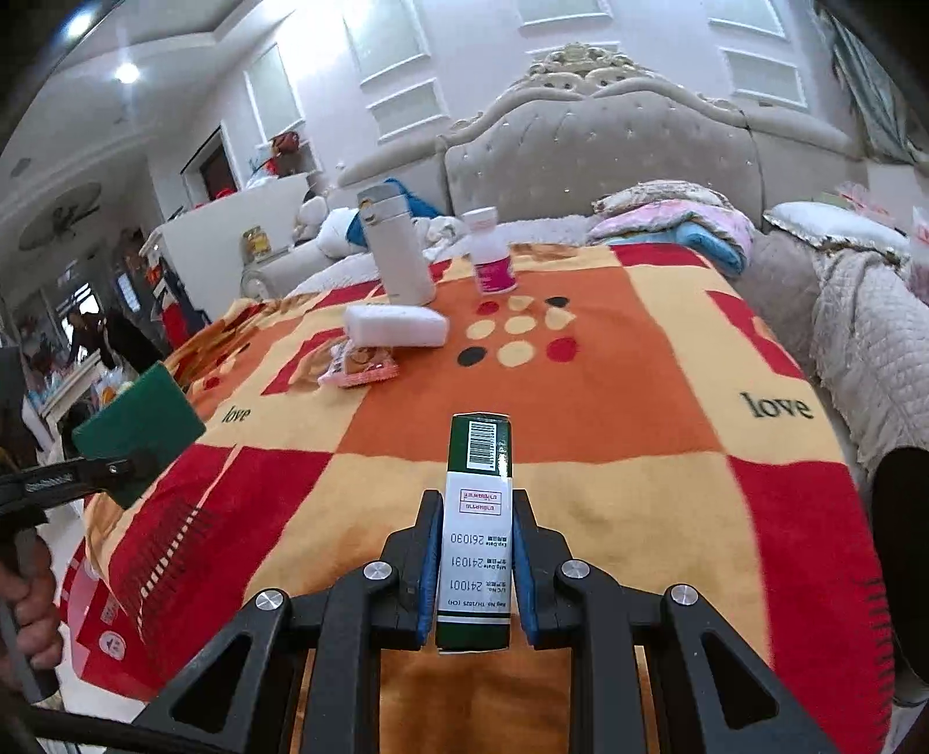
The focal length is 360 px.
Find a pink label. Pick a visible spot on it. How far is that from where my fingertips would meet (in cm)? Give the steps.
Where the fingertips would meet: pixel (470, 510), depth: about 12.9 cm
Pink label: pixel (496, 278), depth: about 40.8 cm
Forward = object depth - fingertip depth = 40.8 - 12.9 = 27.9 cm
Right of the fingertips: about 3.4 cm
Down from the fingertips: about -19.7 cm
Distance = sqrt(forward^2 + right^2 + down^2) = sqrt(27.9^2 + 3.4^2 + (-19.7)^2) = 34.3 cm
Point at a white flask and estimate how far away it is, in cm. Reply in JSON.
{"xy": [398, 250], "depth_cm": 41.2}
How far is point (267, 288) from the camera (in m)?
1.53
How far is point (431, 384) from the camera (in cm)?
29.2
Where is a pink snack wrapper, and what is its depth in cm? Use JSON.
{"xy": [357, 363], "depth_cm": 30.3}
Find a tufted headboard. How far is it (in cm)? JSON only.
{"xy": [604, 151], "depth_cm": 109.6}
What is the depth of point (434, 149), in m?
1.48
